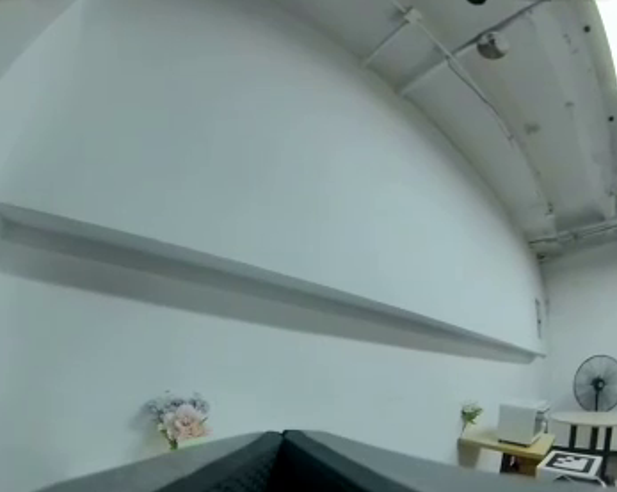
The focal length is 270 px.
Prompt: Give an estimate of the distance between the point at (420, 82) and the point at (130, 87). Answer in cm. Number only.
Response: 188.2

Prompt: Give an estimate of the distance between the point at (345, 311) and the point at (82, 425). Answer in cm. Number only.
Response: 107.8

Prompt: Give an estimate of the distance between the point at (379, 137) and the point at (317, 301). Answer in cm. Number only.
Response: 103.4

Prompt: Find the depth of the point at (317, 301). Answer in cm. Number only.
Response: 110.2

